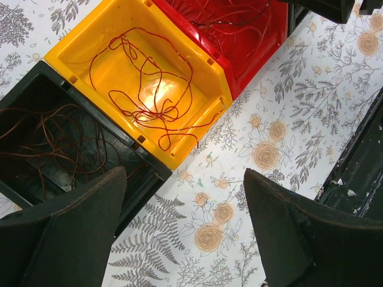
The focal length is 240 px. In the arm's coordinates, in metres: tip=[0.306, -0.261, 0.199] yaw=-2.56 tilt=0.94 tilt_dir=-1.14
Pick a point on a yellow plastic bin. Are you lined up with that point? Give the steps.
Yellow plastic bin: at (72, 45)
Going straight down, the gripper lands at: (165, 165)
Error right in the picture ~ -0.096 m
Error up in the picture ~ 0.122 m
Picture right, in the arm's axes = (cos(yaw), sin(yaw)) = (cos(-2.56), sin(-2.56)) = (-0.836, -0.549)
Picture up, in the arm's axes = (-sin(yaw), cos(yaw)) = (0.549, -0.836)
Move = error right * picture right + error up * picture up = -0.096 * (-0.836, -0.549) + 0.122 * (0.549, -0.836) = (0.147, -0.049) m
Target = tip + move = (0.306, -0.261) + (0.147, -0.049) = (0.453, -0.310) m
Length of the move = sqrt(0.147**2 + (-0.049)**2) = 0.155 m
Lined up (within 0.02 m)? 0.155 >= 0.02, so no
